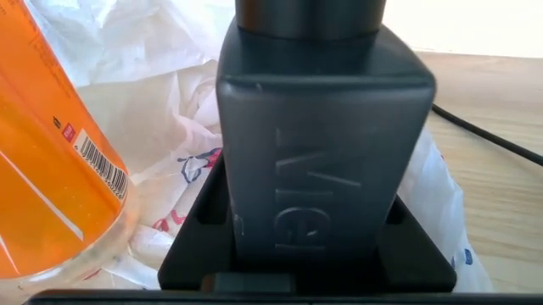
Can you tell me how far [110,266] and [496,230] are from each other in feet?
0.645

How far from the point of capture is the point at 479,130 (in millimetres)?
203

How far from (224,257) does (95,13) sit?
0.169 metres

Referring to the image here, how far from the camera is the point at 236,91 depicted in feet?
0.150

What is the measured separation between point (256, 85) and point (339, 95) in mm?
14

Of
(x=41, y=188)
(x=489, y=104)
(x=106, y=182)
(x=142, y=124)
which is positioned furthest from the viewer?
(x=489, y=104)

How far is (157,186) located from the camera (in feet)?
0.547

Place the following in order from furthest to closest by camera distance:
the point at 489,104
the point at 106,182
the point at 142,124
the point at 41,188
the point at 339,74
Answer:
the point at 489,104, the point at 142,124, the point at 106,182, the point at 41,188, the point at 339,74

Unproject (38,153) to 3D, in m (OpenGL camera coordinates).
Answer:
(-0.083, 0.000, -0.099)

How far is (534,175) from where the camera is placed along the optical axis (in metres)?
0.172

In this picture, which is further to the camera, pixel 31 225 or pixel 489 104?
pixel 489 104

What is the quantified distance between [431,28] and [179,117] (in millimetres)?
305

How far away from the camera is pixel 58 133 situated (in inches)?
4.08

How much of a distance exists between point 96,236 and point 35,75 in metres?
0.074

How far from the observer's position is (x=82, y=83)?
0.191 metres

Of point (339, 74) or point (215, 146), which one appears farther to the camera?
point (215, 146)

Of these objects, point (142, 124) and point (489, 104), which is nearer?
point (142, 124)

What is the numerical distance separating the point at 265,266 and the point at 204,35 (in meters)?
0.144

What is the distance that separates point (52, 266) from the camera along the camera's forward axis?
122 millimetres

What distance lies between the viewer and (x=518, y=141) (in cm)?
20.0

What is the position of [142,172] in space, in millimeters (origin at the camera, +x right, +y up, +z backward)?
(-79, -12, -172)

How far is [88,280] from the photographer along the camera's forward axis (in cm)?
13.0

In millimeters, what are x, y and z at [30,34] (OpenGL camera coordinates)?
(-83, 41, -95)
